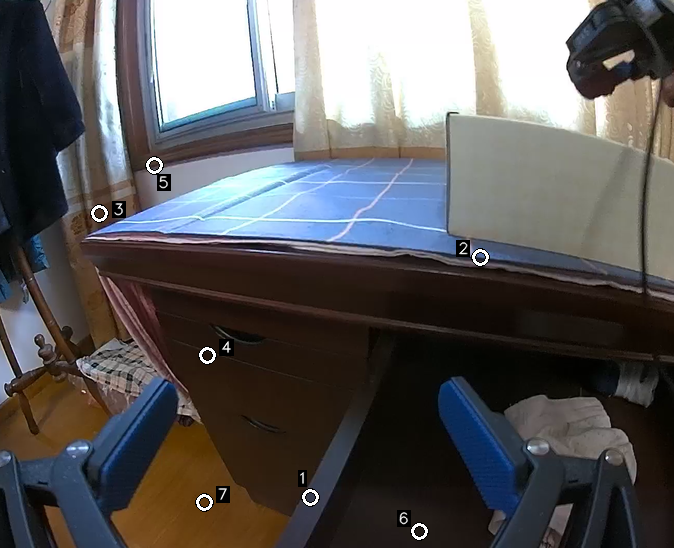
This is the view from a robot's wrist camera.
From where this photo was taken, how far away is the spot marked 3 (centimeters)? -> The spot marked 3 sits 99.1 cm from the camera.
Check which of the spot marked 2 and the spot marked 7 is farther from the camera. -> Between the spot marked 2 and the spot marked 7, the greater distance from the camera belongs to the spot marked 7.
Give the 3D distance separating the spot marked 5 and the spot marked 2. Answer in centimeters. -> Going straight from the spot marked 5 to the spot marked 2 covers 120.2 cm.
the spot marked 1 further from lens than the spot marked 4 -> No.
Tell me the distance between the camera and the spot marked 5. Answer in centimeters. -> Seen from the camera, the spot marked 5 lies at a depth of 100.8 cm.
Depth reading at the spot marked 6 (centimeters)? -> The depth of the spot marked 6 is 15.4 cm.
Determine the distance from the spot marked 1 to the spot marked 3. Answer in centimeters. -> The distance of the spot marked 1 from the spot marked 3 is about 132.3 cm.
